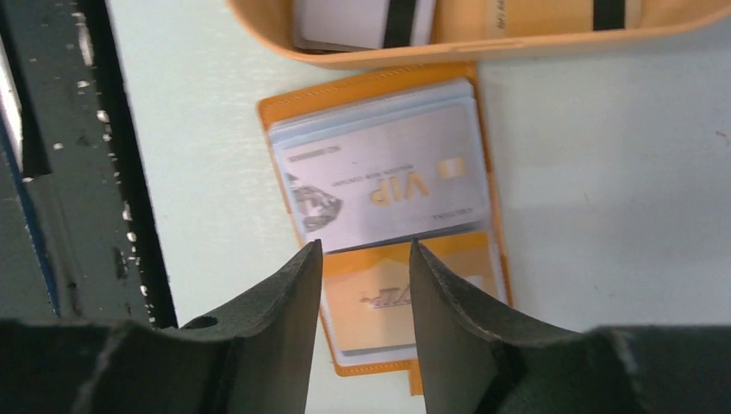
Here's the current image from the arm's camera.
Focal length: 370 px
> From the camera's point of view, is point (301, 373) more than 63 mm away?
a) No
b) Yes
b)
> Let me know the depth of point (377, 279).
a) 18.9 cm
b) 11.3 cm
a)
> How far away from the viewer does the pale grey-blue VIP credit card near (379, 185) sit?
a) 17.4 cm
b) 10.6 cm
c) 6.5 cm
a)
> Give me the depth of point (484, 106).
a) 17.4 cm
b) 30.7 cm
a)
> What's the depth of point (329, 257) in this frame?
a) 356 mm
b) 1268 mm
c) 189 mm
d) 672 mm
c)
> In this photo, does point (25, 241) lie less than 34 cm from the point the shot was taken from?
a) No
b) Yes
b)
